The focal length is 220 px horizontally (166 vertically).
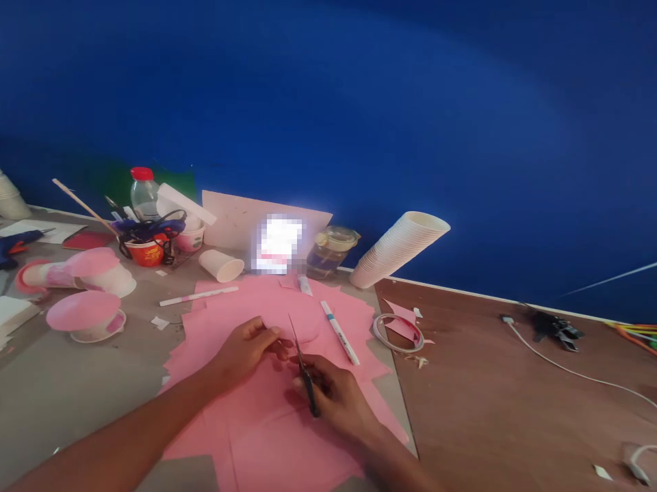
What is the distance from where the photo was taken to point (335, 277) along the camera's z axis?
1.742 ft

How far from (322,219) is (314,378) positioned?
33.4cm

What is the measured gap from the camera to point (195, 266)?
41.1cm

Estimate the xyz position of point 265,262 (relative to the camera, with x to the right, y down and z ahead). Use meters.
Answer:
(-0.127, 0.046, 0.432)

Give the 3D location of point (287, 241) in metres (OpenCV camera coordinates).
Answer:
(-0.083, -0.011, 0.439)

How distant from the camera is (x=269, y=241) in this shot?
43.0 cm

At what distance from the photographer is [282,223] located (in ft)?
1.419

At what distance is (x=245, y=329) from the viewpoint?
0.279 metres

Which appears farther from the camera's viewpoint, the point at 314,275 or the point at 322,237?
the point at 314,275

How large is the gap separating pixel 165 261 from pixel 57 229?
0.287m

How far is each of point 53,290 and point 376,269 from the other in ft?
1.919

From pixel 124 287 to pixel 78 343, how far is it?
11.4 centimetres

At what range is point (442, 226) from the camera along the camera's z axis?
0.393m

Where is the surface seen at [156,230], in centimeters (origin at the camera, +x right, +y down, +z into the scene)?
(-28.4, -3.6, 30.5)

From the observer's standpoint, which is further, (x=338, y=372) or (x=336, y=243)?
(x=336, y=243)

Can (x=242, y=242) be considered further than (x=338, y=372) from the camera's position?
Yes

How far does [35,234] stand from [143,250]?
28.6 cm

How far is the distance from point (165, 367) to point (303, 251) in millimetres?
333

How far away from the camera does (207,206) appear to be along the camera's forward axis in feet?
1.334

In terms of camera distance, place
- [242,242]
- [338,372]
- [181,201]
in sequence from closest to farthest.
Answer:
1. [338,372]
2. [181,201]
3. [242,242]

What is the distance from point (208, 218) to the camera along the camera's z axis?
15.97 inches

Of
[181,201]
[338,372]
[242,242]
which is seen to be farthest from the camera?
[242,242]

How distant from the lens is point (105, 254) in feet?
0.819
